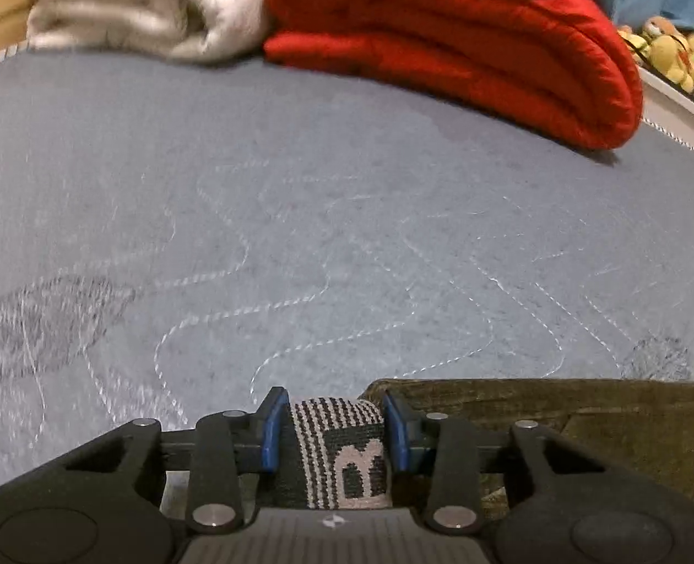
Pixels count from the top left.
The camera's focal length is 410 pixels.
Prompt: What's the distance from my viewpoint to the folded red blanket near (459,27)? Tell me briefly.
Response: The folded red blanket near (459,27) has a depth from the camera of 17.3 in.

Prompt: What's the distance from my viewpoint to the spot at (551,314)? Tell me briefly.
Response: The spot at (551,314) has a depth from the camera of 10.4 in.

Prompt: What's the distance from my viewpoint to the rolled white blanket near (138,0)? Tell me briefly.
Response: The rolled white blanket near (138,0) has a depth from the camera of 18.1 in.

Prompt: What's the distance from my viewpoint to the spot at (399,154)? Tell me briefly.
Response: The spot at (399,154) has a depth from the camera of 15.1 in.

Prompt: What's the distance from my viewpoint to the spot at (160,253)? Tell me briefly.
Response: The spot at (160,253) has a depth from the camera of 9.4 in.

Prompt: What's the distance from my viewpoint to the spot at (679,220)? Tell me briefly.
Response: The spot at (679,220) has a depth from the camera of 17.7 in.

